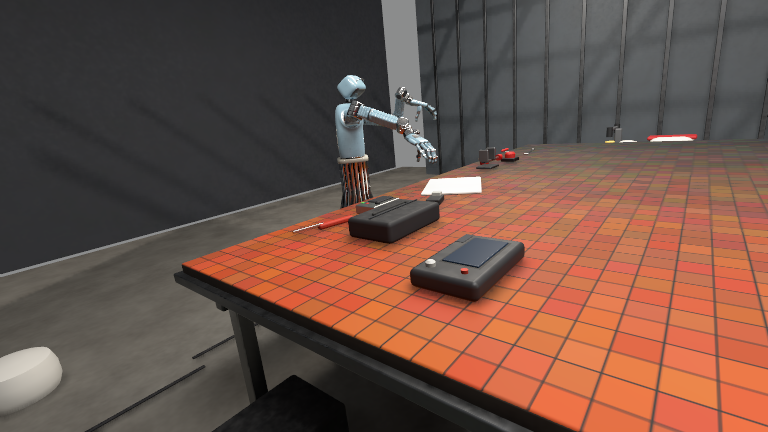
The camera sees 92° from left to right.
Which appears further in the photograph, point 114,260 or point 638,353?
point 114,260

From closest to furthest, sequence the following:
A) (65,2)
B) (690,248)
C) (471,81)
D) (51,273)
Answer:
1. (690,248)
2. (51,273)
3. (65,2)
4. (471,81)

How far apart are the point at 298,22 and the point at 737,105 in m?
7.224

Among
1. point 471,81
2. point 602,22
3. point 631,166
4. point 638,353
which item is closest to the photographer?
point 638,353

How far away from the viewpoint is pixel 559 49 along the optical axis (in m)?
6.160

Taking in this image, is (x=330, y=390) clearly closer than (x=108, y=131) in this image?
Yes

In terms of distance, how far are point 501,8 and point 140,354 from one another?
23.567ft

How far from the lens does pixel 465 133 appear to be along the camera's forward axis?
761.9cm

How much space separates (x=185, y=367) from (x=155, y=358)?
29.3 cm

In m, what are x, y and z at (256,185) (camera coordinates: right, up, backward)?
(-2.381, 0.570, -6.920)

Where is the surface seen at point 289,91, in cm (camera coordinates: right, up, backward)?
(-185.5, 244.4, -727.4)

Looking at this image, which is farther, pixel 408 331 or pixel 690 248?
pixel 690 248

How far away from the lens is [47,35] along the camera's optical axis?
454.3 cm

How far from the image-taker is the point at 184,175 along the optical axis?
5.924 m

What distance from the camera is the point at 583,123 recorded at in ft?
20.410

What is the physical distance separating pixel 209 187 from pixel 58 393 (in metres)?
4.459

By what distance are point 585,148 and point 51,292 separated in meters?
5.490

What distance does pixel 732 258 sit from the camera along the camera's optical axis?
3.543 ft

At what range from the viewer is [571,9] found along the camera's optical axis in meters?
5.910

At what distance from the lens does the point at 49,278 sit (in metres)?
4.128

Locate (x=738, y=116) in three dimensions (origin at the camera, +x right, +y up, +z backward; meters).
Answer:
(4.811, 1.350, -5.028)

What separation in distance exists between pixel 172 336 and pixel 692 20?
7166 mm

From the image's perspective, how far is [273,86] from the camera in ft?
22.945
